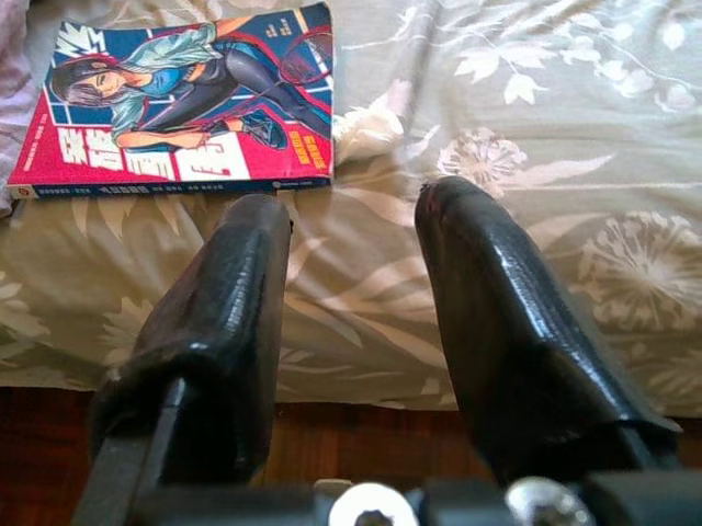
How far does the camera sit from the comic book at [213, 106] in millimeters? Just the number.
303
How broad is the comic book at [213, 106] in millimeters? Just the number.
207
